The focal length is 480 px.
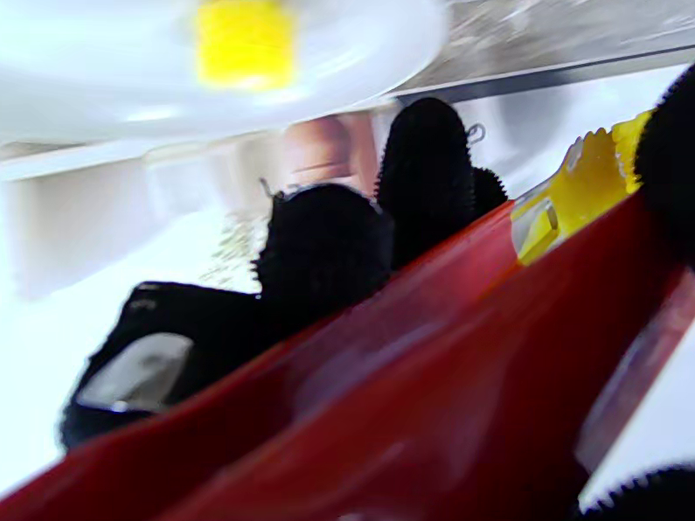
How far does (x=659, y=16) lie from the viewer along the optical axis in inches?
12.62

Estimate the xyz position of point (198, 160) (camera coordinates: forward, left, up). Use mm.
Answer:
(601, 176, 122)

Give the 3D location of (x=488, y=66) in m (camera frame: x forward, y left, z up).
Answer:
(0.396, -0.122, 0.168)

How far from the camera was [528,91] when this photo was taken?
536mm

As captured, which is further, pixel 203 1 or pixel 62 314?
pixel 62 314

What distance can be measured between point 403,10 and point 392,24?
21mm

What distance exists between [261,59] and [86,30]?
0.08 meters

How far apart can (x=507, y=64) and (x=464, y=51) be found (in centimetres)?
7.4

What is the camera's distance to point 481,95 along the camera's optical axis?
0.51 metres

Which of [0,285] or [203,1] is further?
[0,285]

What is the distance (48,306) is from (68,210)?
126 mm

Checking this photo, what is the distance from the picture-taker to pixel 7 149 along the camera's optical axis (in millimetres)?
496

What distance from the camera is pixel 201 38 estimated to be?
0.22 metres

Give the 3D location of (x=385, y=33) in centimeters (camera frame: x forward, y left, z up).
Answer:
(24.0, -2.0, 11.6)

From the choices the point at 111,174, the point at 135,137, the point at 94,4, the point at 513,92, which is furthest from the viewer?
the point at 111,174

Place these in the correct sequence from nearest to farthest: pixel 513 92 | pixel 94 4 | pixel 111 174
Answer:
pixel 94 4, pixel 513 92, pixel 111 174

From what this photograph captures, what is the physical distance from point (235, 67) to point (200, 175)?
404 millimetres

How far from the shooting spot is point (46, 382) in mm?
666

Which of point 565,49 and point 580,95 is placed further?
point 580,95

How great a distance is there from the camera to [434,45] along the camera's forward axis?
21.8 centimetres

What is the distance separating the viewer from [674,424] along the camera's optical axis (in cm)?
55.1

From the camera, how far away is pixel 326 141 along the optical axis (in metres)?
0.56

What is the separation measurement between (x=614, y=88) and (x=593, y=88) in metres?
0.03
